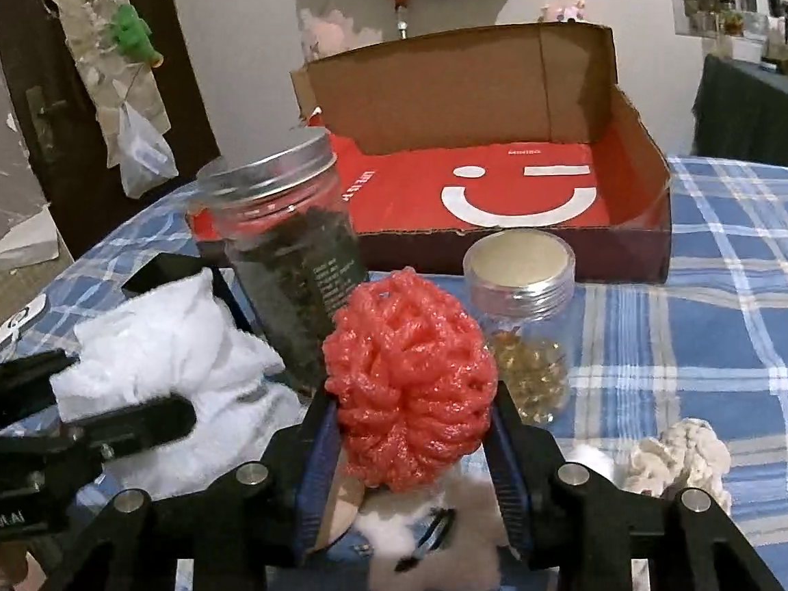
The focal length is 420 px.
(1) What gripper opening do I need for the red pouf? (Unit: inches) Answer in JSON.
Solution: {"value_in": 1.5}
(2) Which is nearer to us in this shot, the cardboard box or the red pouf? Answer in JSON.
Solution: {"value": "red pouf"}
